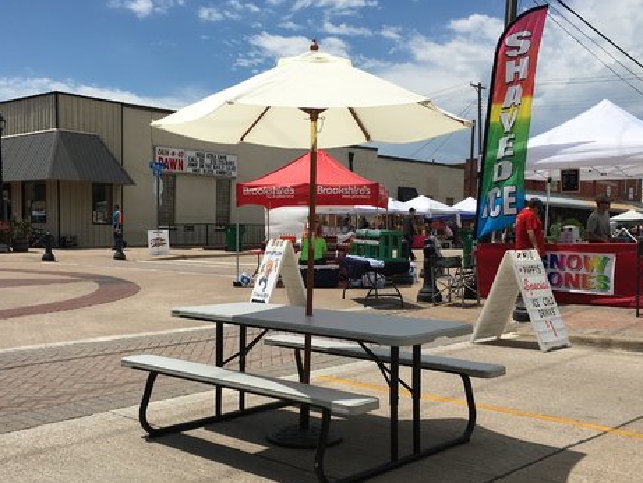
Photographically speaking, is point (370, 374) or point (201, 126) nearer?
point (201, 126)

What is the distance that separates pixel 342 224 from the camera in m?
36.2

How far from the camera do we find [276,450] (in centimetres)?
491

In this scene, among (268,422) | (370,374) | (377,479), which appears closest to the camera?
(377,479)

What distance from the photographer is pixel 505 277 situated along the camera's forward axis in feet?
30.1

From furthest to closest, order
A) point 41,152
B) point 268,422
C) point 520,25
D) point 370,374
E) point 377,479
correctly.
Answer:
point 41,152
point 520,25
point 370,374
point 268,422
point 377,479

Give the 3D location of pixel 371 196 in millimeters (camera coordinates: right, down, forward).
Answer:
(1043, -941, 15828)

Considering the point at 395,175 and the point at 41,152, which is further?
the point at 395,175

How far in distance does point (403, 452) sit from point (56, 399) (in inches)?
118

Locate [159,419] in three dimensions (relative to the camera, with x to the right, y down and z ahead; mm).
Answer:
(-1217, 1337, 5575)

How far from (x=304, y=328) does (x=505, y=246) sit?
8954 millimetres

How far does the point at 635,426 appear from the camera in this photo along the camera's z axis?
564cm

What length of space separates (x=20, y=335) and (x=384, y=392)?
199 inches

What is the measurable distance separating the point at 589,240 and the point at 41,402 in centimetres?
1193

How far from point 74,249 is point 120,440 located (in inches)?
1138

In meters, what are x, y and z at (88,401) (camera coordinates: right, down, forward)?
(-1.90, 1.30, 6.04)

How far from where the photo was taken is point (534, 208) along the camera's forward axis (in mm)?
11830

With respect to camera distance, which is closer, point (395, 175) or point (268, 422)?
point (268, 422)

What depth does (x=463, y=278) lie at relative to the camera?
1377 cm

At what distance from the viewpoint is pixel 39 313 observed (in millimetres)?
11250

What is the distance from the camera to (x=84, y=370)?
23.9 feet

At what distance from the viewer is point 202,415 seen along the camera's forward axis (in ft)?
18.9

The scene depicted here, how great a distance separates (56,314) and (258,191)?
5900mm
